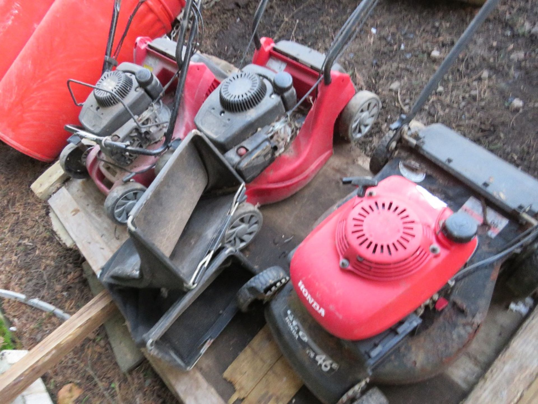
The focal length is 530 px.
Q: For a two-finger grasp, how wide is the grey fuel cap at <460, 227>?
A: To grasp the grey fuel cap at <460, 227>, the gripper must open about 57 mm.
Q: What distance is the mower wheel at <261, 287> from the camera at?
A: In this image, the depth of the mower wheel at <261, 287> is roughly 1135 mm.
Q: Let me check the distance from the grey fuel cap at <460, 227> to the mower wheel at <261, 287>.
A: distance from the grey fuel cap at <460, 227> to the mower wheel at <261, 287> is roughly 444 mm
